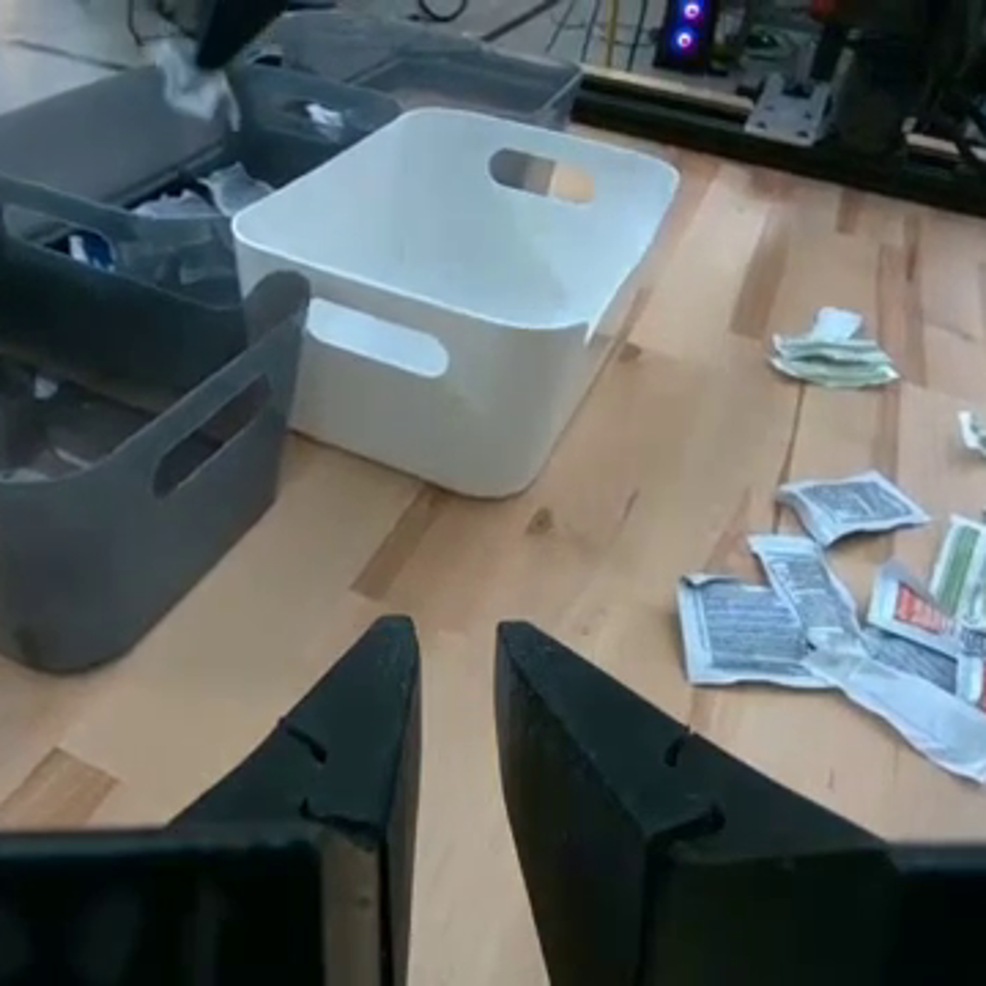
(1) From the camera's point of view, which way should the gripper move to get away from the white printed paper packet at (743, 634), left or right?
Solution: Left.
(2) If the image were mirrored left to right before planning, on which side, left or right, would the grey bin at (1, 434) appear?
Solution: Right.
